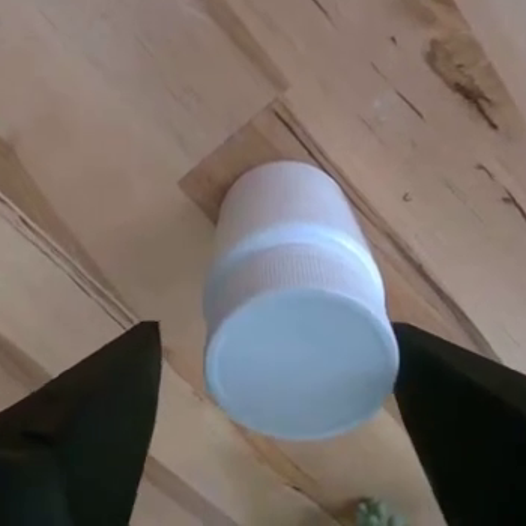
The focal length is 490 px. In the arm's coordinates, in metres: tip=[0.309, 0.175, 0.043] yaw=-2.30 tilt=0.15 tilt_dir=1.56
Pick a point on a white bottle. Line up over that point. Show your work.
White bottle: at (295, 310)
Spot straight below the gripper: (281, 339)
Gap right in the picture ≈ 0.003 m
Gap up in the picture ≈ 0.020 m
Picture right, in the arm's axes = (cos(yaw), sin(yaw)) = (cos(-2.30), sin(-2.30)) = (-0.666, -0.746)
Picture up, in the arm's axes = (-sin(yaw), cos(yaw)) = (0.746, -0.666)
Move = gap right * picture right + gap up * picture up = 0.003 * (-0.666, -0.746) + 0.020 * (0.746, -0.666) = (0.013, -0.016) m
New position = tip + move = (0.309, 0.175) + (0.013, -0.016) = (0.322, 0.159) m
Distance to move = sqrt(0.013^2 + (-0.016)^2) = 0.021 m
Lined up before the move (within 0.02 m)? 0.021 >= 0.02, so no
